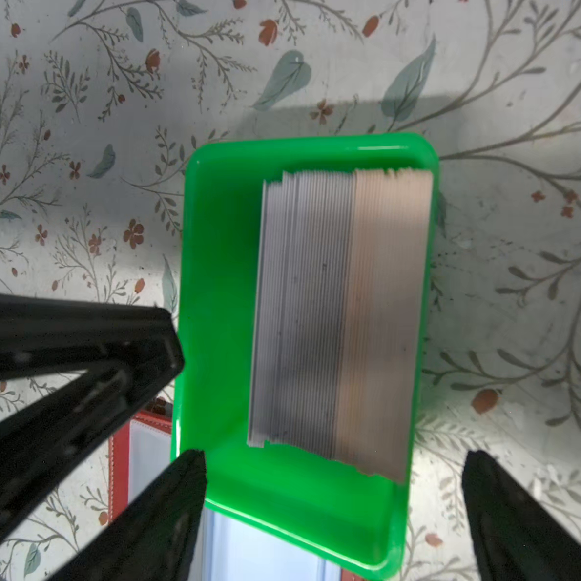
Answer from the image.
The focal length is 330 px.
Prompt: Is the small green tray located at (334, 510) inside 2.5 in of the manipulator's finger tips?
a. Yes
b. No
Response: a

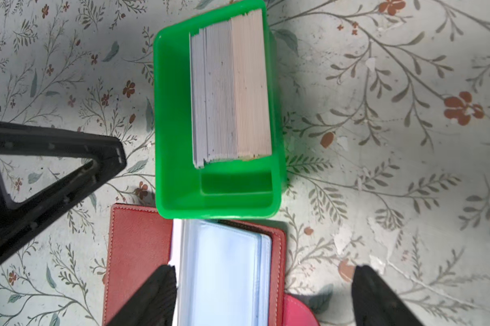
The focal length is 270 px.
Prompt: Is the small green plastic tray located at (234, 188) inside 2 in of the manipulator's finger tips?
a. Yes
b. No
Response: b

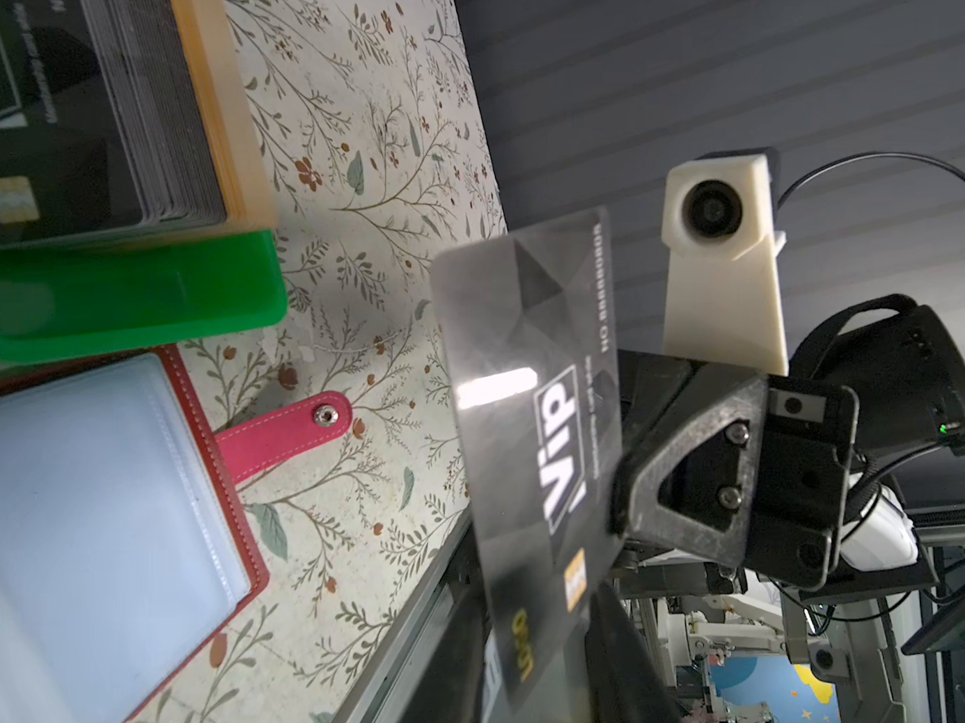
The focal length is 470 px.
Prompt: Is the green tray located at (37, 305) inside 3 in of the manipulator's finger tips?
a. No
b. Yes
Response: a

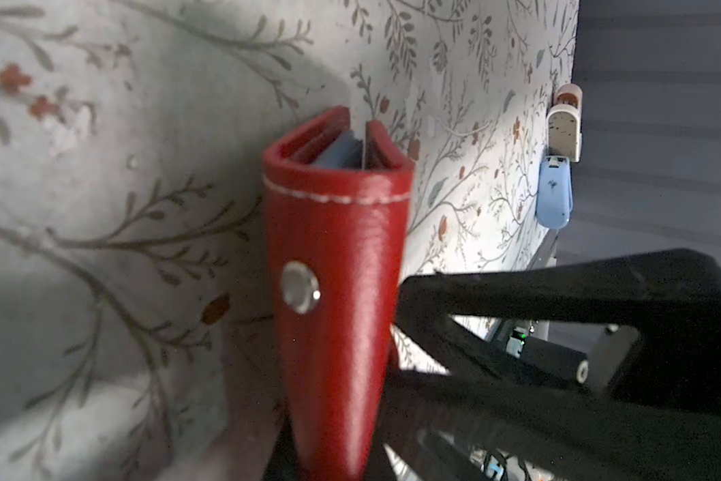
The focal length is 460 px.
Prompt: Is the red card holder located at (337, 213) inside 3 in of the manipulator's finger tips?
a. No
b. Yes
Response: b

